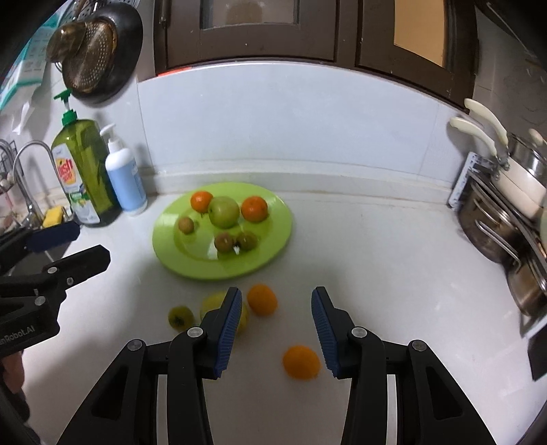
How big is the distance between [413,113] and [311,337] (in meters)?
0.431

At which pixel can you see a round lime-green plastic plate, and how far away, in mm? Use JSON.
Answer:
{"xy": [269, 239], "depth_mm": 300}

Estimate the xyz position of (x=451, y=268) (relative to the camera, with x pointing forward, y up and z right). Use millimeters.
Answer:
(279, -60, 316)

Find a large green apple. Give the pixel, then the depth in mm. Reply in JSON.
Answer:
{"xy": [224, 211], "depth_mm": 301}

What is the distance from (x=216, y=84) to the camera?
280 mm

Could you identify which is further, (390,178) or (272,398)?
(390,178)

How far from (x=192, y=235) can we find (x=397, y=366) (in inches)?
12.39

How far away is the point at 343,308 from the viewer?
23.8cm

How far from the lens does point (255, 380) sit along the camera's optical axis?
175 millimetres

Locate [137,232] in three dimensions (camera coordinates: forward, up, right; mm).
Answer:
(326, 6, -252)

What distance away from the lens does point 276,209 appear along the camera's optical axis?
34.6 centimetres

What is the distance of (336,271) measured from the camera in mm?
280

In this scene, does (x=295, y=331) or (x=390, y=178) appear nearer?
(x=295, y=331)

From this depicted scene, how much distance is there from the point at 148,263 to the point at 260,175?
25.6cm

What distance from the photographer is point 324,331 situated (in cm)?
8.7

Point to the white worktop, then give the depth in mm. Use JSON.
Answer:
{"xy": [359, 246], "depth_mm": 315}

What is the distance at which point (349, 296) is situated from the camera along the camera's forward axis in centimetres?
25.1

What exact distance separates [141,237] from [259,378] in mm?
294

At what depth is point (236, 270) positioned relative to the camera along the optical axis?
25.5 centimetres

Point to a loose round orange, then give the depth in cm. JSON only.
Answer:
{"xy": [301, 361], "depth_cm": 16.8}
